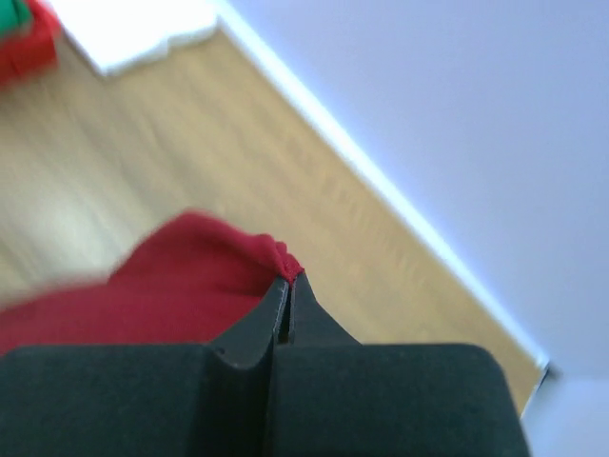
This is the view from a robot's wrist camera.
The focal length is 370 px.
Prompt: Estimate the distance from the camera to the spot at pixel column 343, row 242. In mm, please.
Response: 588

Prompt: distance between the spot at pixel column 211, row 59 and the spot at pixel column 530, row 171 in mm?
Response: 518

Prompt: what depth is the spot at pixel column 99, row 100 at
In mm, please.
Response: 532

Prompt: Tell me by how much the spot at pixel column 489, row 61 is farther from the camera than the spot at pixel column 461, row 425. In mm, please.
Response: 411

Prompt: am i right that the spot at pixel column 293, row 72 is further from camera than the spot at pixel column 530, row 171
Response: Yes.

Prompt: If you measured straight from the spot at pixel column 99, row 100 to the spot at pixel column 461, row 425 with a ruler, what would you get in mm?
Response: 625

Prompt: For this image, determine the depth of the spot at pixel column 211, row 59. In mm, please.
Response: 623

